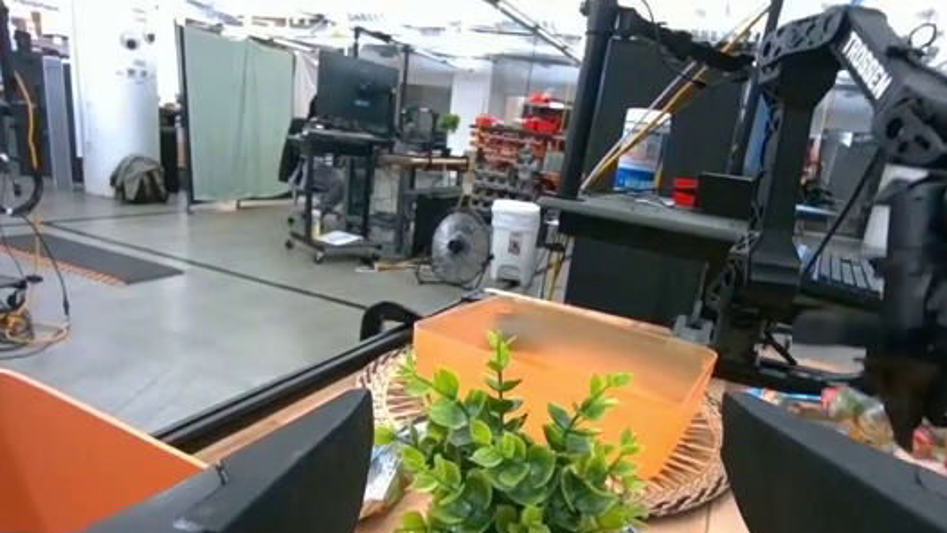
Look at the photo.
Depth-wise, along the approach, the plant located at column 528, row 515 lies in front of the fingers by 8.1 cm.
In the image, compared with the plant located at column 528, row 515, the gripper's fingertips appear higher.
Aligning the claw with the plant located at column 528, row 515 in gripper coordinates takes 0.2 cm to the right and 8.9 cm down.
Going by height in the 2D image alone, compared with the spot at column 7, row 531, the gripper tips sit higher.
